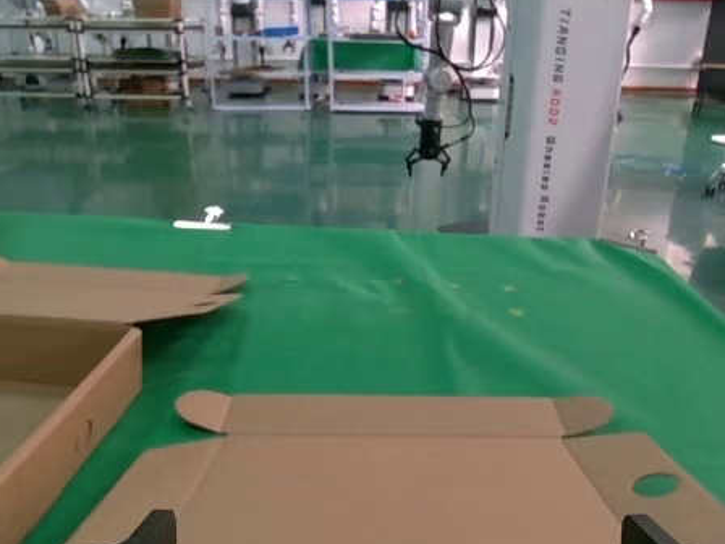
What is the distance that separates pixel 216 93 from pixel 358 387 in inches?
239.83

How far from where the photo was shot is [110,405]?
448 millimetres

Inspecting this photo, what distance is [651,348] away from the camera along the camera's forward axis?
578 millimetres

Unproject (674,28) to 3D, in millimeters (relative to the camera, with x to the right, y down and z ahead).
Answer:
(2951, -2309, 5879)

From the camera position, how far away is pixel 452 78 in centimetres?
226.7

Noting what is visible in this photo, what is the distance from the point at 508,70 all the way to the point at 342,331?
1.354 metres

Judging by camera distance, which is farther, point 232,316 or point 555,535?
point 232,316

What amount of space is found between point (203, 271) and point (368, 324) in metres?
0.225

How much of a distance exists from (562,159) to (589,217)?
0.594 feet

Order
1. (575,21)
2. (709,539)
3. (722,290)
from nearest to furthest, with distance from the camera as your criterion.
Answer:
(709,539)
(575,21)
(722,290)

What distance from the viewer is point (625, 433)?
17.21 inches

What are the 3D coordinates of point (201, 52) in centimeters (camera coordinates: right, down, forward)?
(-156.9, -213.9, 619.5)

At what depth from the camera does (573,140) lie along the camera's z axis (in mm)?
1649

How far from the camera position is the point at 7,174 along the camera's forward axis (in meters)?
3.974

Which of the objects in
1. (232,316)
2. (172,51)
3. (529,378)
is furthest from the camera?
(172,51)

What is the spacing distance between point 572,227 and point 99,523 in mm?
1556

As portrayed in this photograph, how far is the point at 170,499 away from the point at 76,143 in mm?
4937

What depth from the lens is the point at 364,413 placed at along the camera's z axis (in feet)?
1.543

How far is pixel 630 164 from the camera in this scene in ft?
13.747

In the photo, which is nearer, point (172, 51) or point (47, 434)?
point (47, 434)

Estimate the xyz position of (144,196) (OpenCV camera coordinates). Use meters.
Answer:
(-1.219, -0.422, 3.576)

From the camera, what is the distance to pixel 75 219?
0.874 meters
